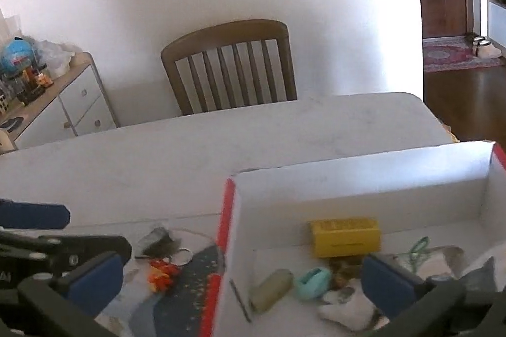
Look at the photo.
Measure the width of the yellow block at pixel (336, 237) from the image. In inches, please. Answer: My estimate is 1.5 inches.
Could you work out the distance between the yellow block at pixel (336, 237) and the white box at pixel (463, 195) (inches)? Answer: About 6.0 inches apart.
